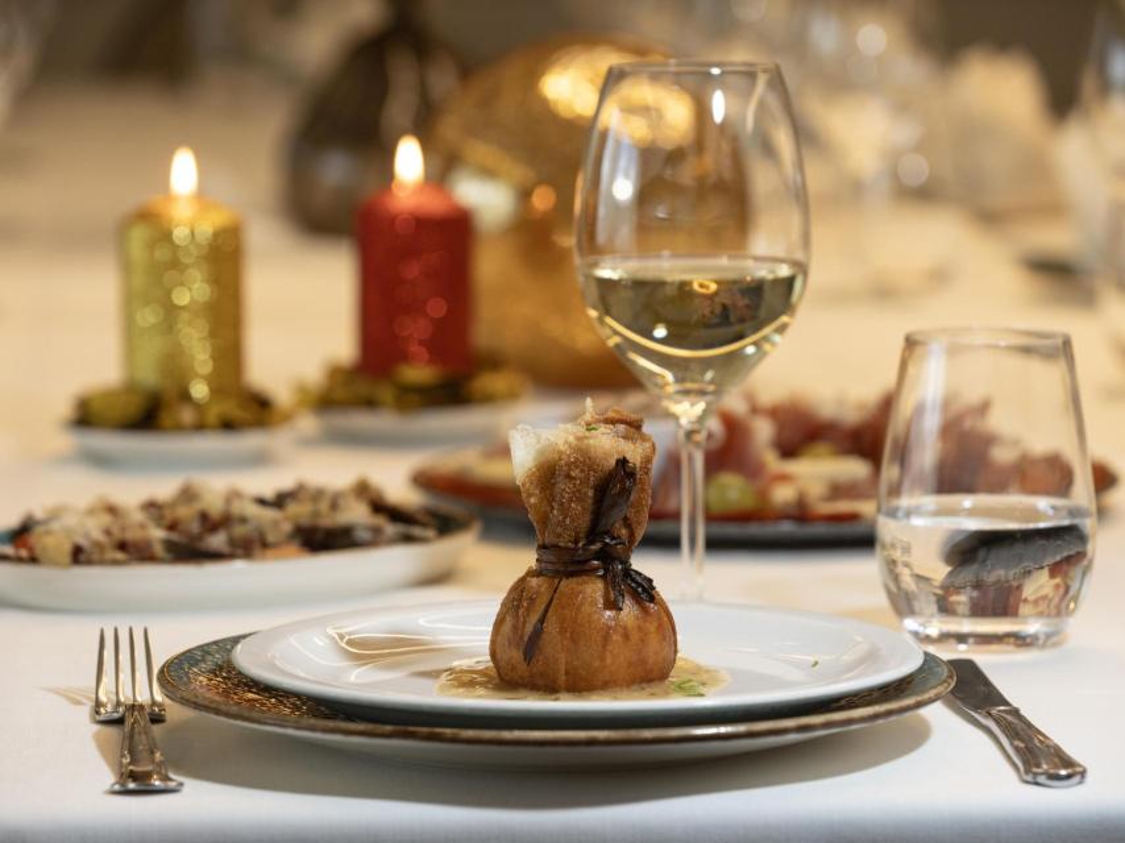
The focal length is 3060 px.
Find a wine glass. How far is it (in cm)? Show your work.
Location: (693, 239)
Edges: (689, 594), (693, 65)
Span in pixels = √((693 − 689)² + (594 − 65)²) = 529 px
Physical span ≈ 21.0 cm
Depth = focal length × physical span / span in pixels = 3060 × 21.0 / 529 = 121.5 cm
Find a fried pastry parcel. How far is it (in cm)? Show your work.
Location: (584, 561)
Edges: (581, 690), (589, 406)
Span in pixels = √((589 − 581)² + (690 − 406)²) = 284 px
Physical span ≈ 9.7 cm
Depth = focal length × physical span / span in pixels = 3060 × 9.7 / 284 = 104.5 cm
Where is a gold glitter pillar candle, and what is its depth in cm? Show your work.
Location: (182, 291)
Edges: (179, 149), (195, 402)
Span in pixels = √((195 − 179)² + (402 − 149)²) = 254 px
Physical span ≈ 14.5 cm
Depth = focal length × physical span / span in pixels = 3060 × 14.5 / 254 = 174.7 cm
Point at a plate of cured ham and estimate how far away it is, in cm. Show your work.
Location: (767, 473)
Edges: (424, 489), (1109, 468)
Span in pixels = √((1109 − 424)² + (489 − 468)²) = 685 px
Physical span ≈ 32.0 cm
Depth = focal length × physical span / span in pixels = 3060 × 32.0 / 685 = 142.9 cm
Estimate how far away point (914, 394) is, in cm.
120.2
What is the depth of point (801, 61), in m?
2.591
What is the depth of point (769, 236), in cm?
121.3
